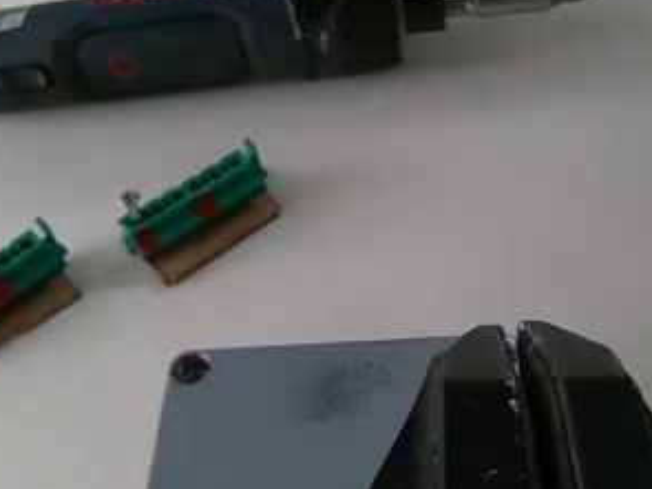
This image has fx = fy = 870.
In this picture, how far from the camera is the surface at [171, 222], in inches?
10.7
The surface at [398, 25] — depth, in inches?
11.9
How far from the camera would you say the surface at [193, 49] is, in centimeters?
30.6
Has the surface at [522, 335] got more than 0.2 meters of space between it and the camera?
no
